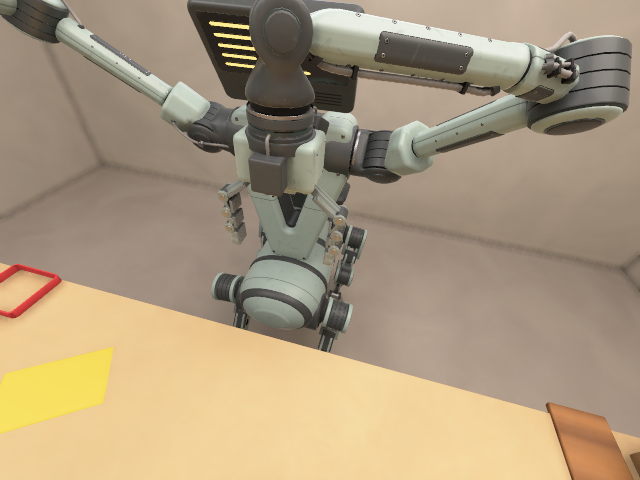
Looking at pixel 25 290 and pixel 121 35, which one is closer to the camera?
pixel 25 290

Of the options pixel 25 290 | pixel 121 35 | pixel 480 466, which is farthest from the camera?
pixel 121 35

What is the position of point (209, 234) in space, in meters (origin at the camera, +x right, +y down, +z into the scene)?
(-0.688, -0.034, 1.756)

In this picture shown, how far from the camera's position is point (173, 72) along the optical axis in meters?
1.68

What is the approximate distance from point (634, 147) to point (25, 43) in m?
3.35

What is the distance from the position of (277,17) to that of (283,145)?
0.299 ft

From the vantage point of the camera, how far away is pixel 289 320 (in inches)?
31.61

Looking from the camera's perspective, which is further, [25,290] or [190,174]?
[190,174]

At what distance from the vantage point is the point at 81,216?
1796 millimetres

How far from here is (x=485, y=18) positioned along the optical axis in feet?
3.95

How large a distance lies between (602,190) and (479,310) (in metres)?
0.94

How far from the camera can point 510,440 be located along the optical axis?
15.43 inches

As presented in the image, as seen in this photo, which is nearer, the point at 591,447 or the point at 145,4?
the point at 591,447

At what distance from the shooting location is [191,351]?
0.45m

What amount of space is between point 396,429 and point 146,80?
80.4 centimetres

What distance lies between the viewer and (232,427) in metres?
0.38

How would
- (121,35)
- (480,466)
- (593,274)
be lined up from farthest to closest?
(593,274)
(121,35)
(480,466)

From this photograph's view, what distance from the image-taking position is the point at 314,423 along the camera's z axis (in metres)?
0.39

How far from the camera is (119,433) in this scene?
366 millimetres

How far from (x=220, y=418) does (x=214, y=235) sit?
148.6cm

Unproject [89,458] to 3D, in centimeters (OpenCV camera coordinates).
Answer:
(-28.2, 26.8, 34.5)

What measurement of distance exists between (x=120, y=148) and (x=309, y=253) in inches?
83.11

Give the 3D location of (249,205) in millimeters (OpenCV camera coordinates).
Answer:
(-503, -246, 2014)
